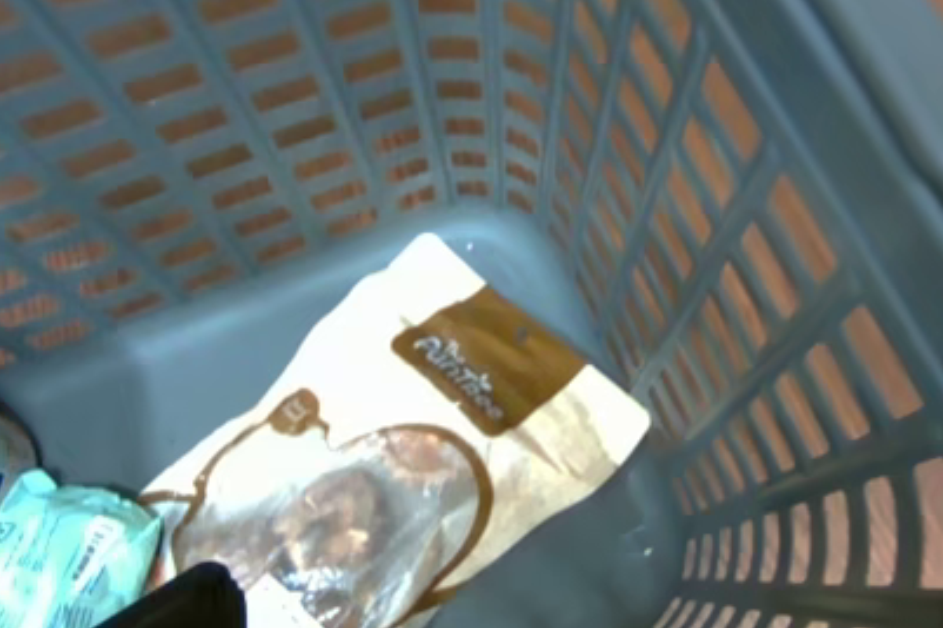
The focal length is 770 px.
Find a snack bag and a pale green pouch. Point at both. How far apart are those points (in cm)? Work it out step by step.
Snack bag: pixel (436, 429), depth ≈ 32.6 cm
Pale green pouch: pixel (69, 546), depth ≈ 30.5 cm
Difference in the image plane ≈ 15.2 cm
Depth difference = 32.6 − 30.5 = 2.1 cm
Distance = √(difference in the image plane² + depth difference²) = √(15.2² + 2.1²) = 15.3 cm
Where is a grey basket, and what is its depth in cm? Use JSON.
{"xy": [163, 109], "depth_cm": 26.1}
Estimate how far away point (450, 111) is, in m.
0.312
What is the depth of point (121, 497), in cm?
32.7
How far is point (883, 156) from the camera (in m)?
0.134
